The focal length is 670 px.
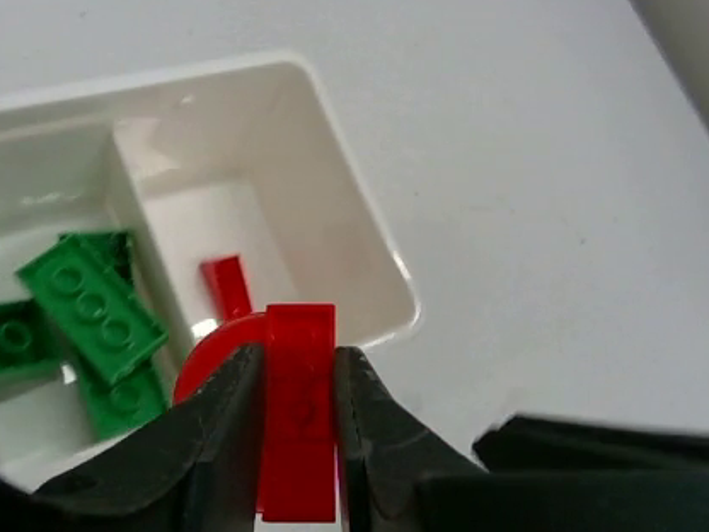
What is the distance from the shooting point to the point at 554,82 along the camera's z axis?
19.73 inches

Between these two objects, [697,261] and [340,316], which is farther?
[697,261]

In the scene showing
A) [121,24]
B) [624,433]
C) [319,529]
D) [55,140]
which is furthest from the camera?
[121,24]

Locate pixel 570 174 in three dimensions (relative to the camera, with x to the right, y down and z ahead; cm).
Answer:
(15.1, -6.4, 47.3)

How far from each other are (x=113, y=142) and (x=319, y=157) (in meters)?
0.091

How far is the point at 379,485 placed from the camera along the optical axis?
0.239 ft

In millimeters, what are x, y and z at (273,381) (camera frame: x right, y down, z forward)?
(-18, 25, 145)

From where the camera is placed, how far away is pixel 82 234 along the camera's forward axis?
0.291 meters

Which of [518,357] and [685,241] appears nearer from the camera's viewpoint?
[518,357]

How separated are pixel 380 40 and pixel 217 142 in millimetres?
173

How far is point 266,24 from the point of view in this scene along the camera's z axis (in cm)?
42.4

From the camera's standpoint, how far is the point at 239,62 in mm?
291

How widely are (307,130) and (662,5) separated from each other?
1.422ft

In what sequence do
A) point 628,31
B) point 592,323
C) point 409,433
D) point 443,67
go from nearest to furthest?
point 409,433 → point 592,323 → point 443,67 → point 628,31

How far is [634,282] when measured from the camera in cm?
46.0

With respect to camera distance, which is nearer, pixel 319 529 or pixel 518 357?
pixel 319 529

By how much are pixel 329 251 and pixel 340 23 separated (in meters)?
0.196

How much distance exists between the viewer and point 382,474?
7.7 cm

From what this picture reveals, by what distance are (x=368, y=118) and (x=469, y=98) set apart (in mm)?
82

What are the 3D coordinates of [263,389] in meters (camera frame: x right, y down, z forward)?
(-0.017, 0.024, 0.126)

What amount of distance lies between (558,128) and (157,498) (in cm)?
46.9

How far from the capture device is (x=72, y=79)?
363 millimetres

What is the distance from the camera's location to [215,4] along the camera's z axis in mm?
416
